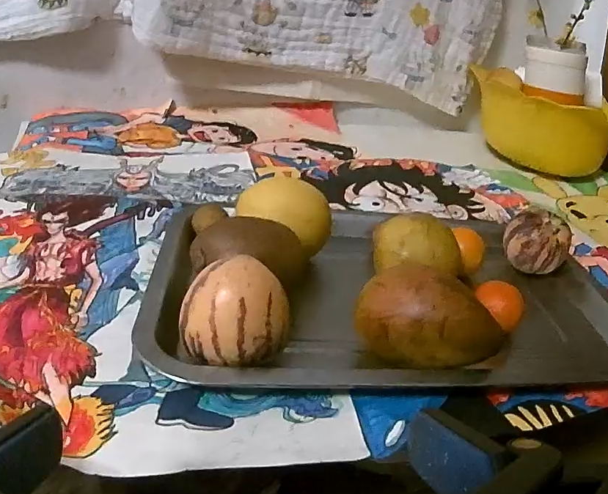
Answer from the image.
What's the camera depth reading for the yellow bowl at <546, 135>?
~0.578 metres.

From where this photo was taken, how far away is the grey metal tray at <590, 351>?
~0.305 metres.

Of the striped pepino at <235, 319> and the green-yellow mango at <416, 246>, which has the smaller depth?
The striped pepino.

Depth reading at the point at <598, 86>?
~0.625 metres.

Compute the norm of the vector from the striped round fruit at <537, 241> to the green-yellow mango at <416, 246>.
~0.119 metres.

